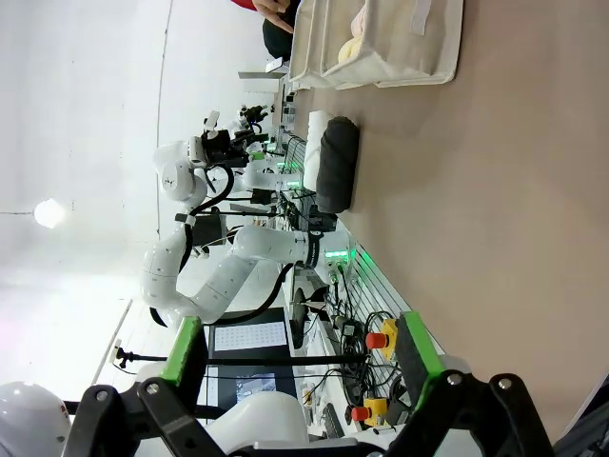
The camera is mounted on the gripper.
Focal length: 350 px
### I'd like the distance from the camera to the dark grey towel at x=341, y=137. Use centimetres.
Approximately 70.4 cm.

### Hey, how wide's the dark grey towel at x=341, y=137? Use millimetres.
Approximately 79 mm.

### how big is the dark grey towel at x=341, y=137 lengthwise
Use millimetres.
Approximately 210 mm.

